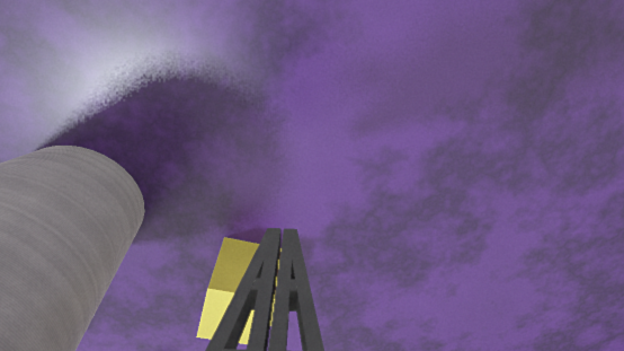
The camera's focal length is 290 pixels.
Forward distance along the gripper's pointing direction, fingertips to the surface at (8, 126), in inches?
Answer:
around 2.0 inches
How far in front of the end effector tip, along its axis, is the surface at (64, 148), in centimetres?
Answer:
around 4.8 centimetres
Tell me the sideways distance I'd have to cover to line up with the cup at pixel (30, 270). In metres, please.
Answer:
left 0.069 metres
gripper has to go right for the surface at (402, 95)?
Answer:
yes
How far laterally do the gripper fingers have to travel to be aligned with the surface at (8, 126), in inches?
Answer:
left 4.9 inches
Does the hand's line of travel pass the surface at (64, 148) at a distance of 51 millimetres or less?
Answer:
no
